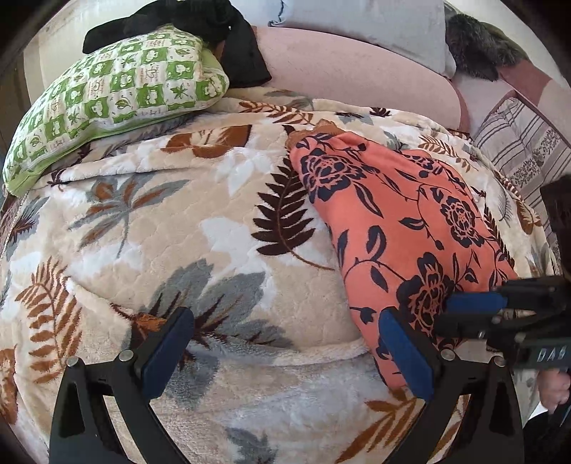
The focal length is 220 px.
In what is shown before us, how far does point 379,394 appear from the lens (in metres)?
0.128

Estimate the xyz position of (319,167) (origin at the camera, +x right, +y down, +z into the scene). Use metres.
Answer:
(0.034, -0.076, 0.202)

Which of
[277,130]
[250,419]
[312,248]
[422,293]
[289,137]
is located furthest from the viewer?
[277,130]

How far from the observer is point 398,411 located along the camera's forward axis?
119 mm

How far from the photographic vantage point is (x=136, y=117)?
246 mm

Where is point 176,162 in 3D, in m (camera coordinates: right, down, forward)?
(-0.137, -0.106, 0.241)

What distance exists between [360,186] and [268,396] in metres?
0.181

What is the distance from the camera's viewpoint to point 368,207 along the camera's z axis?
16.4 centimetres

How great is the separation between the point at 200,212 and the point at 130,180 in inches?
5.12

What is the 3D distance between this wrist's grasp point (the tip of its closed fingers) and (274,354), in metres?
0.040

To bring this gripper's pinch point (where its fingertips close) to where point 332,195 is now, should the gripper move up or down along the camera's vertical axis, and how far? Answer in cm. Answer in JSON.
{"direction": "up", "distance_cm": 7.7}

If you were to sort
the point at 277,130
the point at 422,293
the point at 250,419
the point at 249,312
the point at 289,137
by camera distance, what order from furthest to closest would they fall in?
the point at 277,130 → the point at 289,137 → the point at 249,312 → the point at 422,293 → the point at 250,419

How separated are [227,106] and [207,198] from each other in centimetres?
25.7

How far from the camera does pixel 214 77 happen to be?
0.906 feet

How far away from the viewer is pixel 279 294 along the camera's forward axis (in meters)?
0.175

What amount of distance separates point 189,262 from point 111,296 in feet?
0.276

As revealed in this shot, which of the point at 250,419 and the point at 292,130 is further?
the point at 292,130

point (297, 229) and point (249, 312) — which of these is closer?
point (249, 312)

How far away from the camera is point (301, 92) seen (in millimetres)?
387

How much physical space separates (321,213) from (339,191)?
0.032 meters

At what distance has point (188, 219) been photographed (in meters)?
0.206

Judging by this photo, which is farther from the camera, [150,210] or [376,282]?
[150,210]

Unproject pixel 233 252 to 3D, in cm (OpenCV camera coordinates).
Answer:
(-4.6, 0.6, 19.2)

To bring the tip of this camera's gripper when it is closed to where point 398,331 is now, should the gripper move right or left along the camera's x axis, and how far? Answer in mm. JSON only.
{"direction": "right", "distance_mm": 52}

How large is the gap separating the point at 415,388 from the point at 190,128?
41.2 centimetres

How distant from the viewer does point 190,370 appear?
0.127 m

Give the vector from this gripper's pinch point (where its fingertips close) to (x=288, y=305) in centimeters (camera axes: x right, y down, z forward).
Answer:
(0.3, 1.3, 4.0)
